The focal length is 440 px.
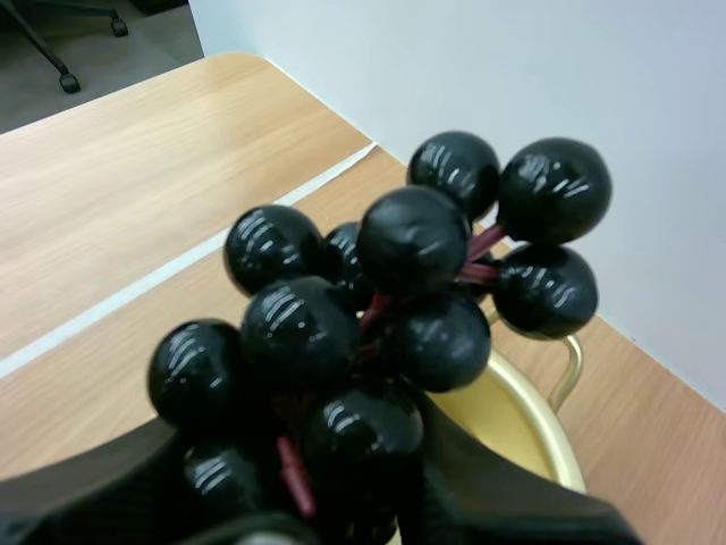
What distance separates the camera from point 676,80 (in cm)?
20.6

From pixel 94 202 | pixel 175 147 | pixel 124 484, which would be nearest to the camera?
pixel 124 484

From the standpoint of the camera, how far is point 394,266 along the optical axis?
0.308 ft

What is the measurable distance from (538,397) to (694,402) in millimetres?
158

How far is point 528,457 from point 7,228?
0.393m

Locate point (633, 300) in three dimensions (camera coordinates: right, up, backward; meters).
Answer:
(0.179, -0.016, -0.294)

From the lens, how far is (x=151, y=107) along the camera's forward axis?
0.423m

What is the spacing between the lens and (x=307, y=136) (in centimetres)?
41.1

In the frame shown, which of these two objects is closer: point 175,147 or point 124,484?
point 124,484

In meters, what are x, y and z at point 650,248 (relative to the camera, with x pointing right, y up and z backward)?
(0.171, 0.017, -0.264)

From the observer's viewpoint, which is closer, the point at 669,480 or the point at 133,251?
the point at 669,480

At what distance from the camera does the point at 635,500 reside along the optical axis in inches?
9.89

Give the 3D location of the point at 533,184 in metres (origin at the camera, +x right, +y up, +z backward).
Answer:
(0.037, 0.020, -0.097)

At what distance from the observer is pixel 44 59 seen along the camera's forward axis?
1.322m

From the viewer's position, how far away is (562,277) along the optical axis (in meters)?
0.102

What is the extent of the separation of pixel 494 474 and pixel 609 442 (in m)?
0.239

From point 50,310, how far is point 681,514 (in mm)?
414

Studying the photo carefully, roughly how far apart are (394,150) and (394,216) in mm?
323

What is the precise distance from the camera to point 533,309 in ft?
0.340

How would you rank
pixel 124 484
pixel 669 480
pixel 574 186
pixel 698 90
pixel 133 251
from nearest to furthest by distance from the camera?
1. pixel 124 484
2. pixel 574 186
3. pixel 698 90
4. pixel 669 480
5. pixel 133 251

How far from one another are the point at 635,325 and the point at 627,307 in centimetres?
1.5

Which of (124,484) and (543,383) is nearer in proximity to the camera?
(124,484)

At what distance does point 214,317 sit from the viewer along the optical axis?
0.310 meters
